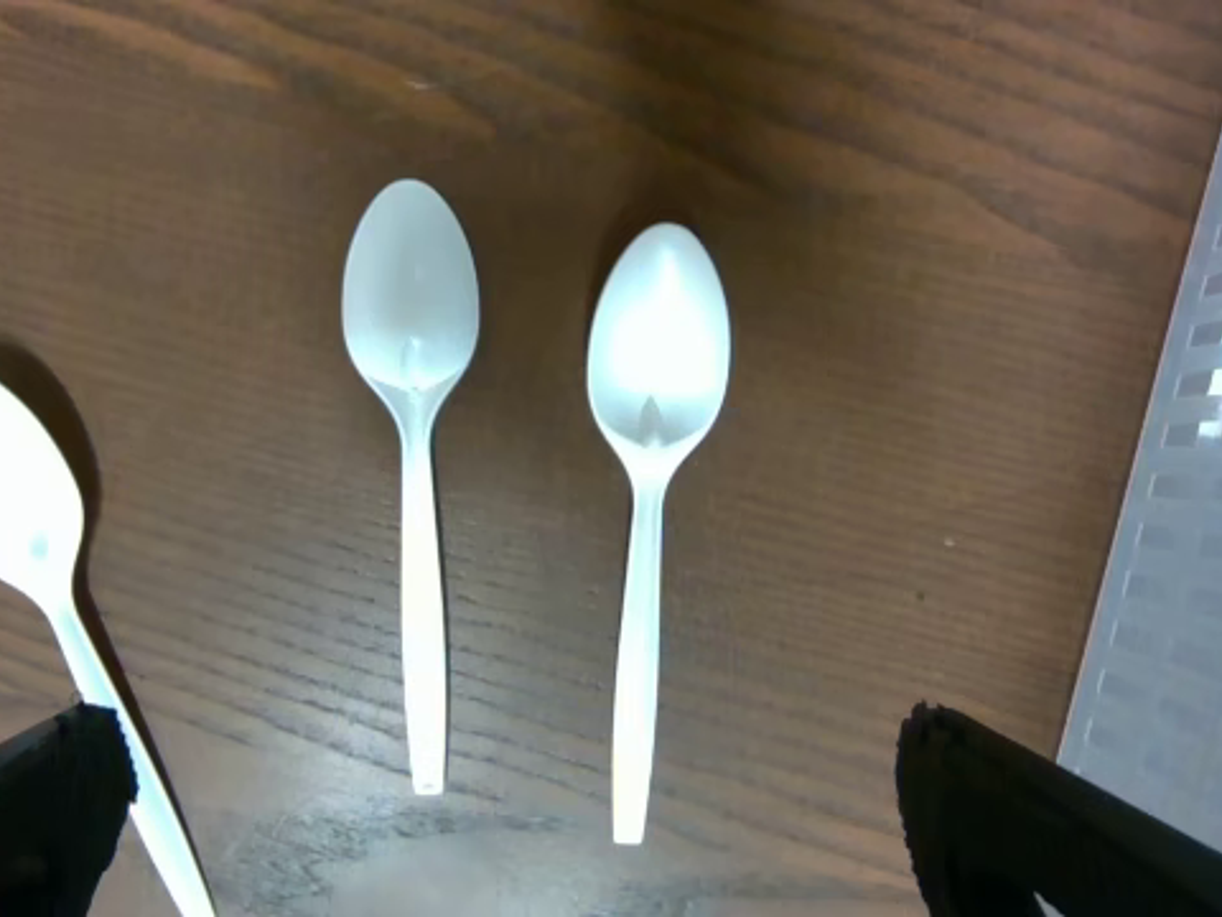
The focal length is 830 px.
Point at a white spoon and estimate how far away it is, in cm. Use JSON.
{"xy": [408, 271], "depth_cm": 22.3}
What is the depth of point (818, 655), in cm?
23.2
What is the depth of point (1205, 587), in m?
0.202
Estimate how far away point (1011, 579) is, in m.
0.231
